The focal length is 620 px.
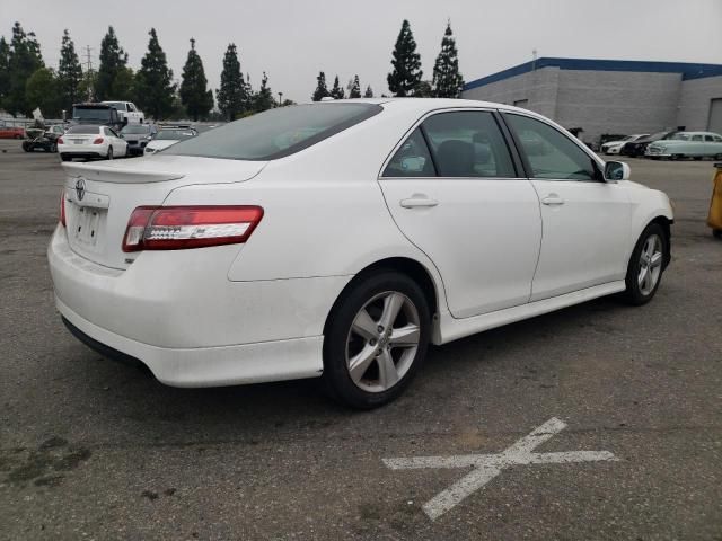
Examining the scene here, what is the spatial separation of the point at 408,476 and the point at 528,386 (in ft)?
4.00

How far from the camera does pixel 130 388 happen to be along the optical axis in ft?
11.0

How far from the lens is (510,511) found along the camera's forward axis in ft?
7.71

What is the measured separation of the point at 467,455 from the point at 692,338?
2477mm

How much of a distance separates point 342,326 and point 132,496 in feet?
3.60

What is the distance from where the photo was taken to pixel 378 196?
2.97 metres

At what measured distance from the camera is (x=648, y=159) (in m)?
36.9

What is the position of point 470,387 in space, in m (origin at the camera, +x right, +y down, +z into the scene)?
(0.62, 0.65, 3.49)

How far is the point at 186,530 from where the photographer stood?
2199mm

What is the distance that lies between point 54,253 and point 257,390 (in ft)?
4.19

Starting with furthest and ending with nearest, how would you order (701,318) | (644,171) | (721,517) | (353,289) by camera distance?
(644,171) > (701,318) > (353,289) > (721,517)

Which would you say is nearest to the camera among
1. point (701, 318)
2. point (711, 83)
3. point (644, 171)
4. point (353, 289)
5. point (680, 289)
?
point (353, 289)

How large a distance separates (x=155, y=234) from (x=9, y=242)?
5.98 m

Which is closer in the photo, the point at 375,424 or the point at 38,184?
the point at 375,424

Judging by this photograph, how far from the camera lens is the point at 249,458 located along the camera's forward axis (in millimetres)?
2689

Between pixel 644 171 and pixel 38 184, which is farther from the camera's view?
pixel 644 171

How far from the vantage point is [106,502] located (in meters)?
2.35

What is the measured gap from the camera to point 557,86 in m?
53.5

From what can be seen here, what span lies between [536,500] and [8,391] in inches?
107

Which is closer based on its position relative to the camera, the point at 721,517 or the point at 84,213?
the point at 721,517

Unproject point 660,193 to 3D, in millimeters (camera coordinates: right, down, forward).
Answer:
(2486, -642, 5164)

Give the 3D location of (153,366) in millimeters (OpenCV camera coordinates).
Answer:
(-844, 393, 2537)

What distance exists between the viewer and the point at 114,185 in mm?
2748
